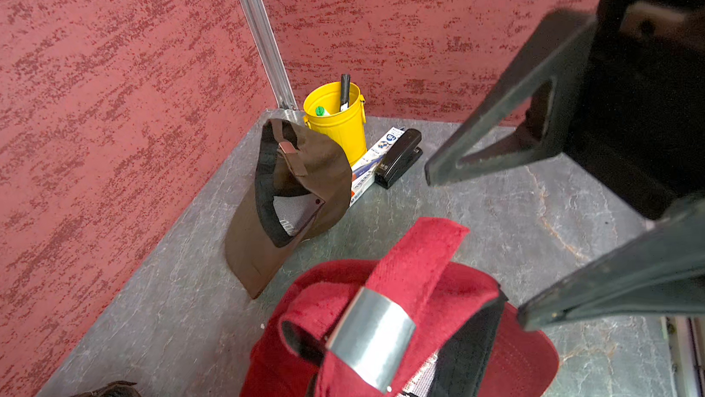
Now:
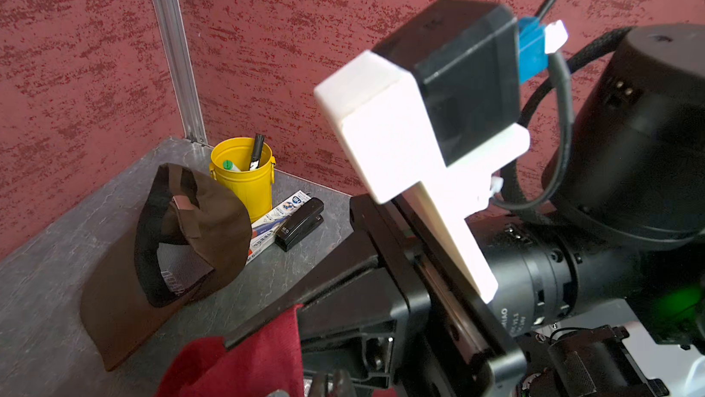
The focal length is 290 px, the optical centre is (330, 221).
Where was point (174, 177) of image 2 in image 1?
[276, 129]
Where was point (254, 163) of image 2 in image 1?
[344, 106]
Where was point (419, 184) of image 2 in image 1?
moved
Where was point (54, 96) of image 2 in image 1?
[178, 89]
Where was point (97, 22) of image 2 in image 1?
[195, 13]
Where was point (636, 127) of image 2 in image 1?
moved
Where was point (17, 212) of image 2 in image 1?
[172, 190]
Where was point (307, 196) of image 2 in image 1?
[401, 131]
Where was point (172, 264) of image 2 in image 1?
[287, 213]
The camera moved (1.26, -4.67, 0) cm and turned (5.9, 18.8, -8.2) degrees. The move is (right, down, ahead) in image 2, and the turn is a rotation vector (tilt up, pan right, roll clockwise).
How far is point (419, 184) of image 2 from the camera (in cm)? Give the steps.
Same point in image 1: it moved, so can't triangulate
Depth ≈ 8.2 cm
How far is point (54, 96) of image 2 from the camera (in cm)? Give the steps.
Same point in image 1: (178, 89)
Lens distortion: small, but non-square pixels can throw off triangulation
Depth ≈ 42.8 cm
